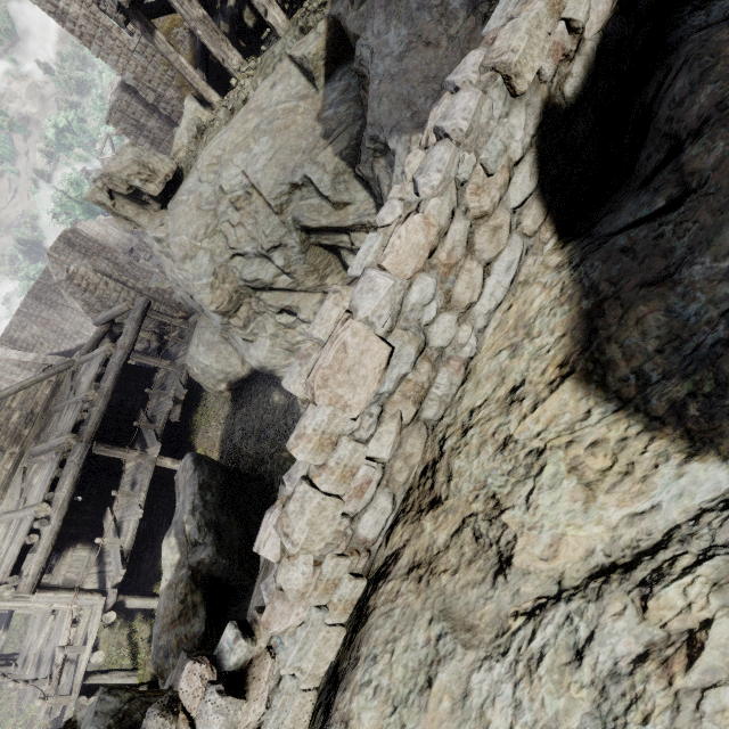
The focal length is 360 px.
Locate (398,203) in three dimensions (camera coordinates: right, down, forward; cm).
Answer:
(12, -58, 132)

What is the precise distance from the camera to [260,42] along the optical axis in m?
11.5

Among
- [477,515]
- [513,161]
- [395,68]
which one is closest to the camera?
[477,515]

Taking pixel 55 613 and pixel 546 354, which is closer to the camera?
pixel 546 354

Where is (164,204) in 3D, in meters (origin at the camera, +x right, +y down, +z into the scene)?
(-6.89, -5.51, 12.55)

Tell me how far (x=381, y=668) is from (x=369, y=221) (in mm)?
7433

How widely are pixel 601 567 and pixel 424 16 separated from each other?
656 centimetres

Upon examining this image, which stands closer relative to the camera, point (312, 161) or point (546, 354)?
point (546, 354)

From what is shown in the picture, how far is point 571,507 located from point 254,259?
10023mm

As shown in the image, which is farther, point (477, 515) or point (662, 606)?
point (477, 515)

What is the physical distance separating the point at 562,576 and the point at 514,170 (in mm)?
1480

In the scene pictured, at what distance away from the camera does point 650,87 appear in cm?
168

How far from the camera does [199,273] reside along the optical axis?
35.0ft

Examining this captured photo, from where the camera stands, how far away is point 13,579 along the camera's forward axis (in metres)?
10.4

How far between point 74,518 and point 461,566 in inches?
681

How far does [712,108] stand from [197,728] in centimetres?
301

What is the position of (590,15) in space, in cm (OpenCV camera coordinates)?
(92, -142, 149)

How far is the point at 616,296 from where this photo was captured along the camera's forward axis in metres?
1.41

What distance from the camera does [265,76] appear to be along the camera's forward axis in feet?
29.6

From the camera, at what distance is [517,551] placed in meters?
1.20

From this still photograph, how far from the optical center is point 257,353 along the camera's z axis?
1216 cm

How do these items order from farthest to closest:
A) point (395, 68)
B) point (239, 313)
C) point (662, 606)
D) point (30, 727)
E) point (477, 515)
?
point (30, 727) > point (239, 313) > point (395, 68) > point (477, 515) > point (662, 606)

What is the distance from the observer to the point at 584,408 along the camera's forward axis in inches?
50.9
